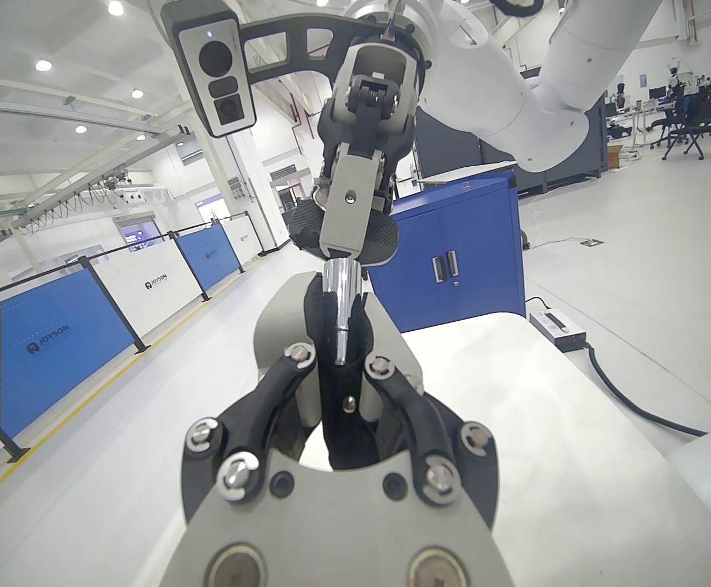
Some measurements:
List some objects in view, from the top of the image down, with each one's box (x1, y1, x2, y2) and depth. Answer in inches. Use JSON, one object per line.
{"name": "dark gray cabinet", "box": [415, 69, 608, 192], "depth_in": 129.5}
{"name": "cardboard box", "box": [608, 145, 623, 169], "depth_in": 138.0}
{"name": "blue metal cabinet", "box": [369, 172, 525, 332], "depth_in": 41.8}
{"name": "white barrier panel", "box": [223, 216, 263, 265], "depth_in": 218.5}
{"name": "blue barrier panel", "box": [177, 225, 239, 291], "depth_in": 177.2}
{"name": "white barrier panel", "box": [96, 241, 201, 336], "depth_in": 128.9}
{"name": "white power supply box", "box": [529, 309, 587, 352], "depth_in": 48.0}

